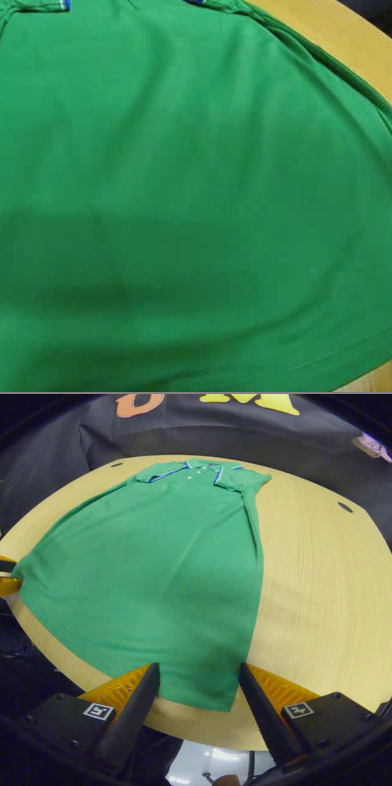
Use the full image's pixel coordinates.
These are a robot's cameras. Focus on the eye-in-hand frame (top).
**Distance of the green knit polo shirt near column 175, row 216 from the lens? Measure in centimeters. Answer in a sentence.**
The camera is 18.4 centimeters from the green knit polo shirt near column 175, row 216.

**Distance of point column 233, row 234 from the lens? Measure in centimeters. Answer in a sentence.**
The camera is 18.8 centimeters from point column 233, row 234.

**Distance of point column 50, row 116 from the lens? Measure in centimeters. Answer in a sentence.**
The camera is 20.6 centimeters from point column 50, row 116.

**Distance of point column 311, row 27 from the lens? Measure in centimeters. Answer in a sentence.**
The camera is 46.7 centimeters from point column 311, row 27.

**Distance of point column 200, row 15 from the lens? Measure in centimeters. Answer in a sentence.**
The camera is 36.3 centimeters from point column 200, row 15.

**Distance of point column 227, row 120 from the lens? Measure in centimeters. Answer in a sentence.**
The camera is 24.5 centimeters from point column 227, row 120.

